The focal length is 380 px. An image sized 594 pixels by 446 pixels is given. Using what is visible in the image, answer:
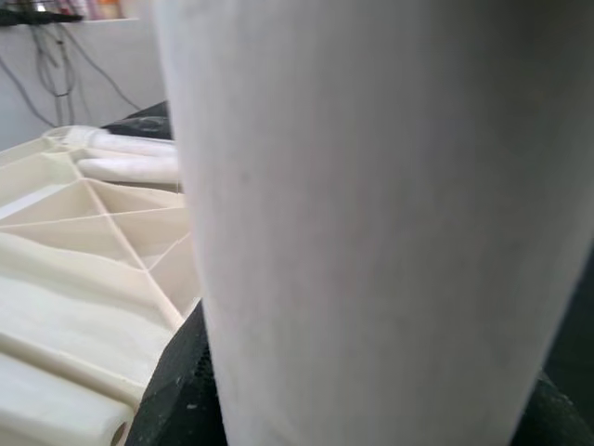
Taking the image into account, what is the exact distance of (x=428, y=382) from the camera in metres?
0.06

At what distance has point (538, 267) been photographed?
5.2 cm

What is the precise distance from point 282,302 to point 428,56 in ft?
0.12

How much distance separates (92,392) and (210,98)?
4.46 inches

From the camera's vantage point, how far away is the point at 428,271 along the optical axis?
48mm

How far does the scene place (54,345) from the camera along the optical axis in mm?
135

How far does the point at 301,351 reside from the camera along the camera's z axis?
0.177ft

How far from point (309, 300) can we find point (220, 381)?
2.4 centimetres

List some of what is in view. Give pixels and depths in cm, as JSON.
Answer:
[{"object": "leg", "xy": [371, 215], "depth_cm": 4.6}]

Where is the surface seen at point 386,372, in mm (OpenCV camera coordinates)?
(12, 21, 54)

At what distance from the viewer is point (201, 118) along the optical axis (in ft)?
0.16

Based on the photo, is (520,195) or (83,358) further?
(83,358)

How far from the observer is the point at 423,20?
0.04 meters

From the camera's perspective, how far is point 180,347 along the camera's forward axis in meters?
0.07

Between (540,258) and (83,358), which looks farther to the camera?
(83,358)

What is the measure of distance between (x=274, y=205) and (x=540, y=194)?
0.03 metres

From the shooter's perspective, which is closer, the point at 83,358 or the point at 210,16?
the point at 210,16

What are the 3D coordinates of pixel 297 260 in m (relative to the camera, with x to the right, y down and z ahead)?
(0.000, 0.005, 0.049)
